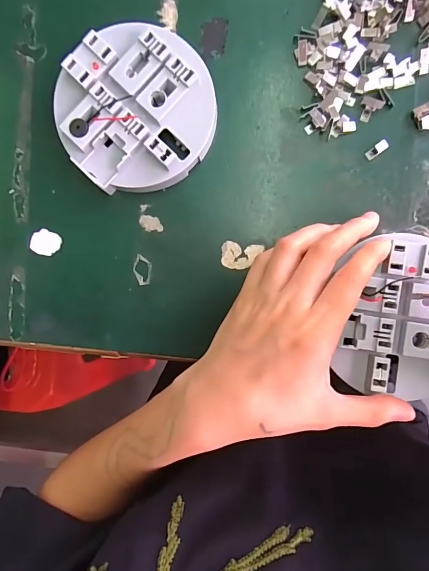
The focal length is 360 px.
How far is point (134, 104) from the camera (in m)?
0.228
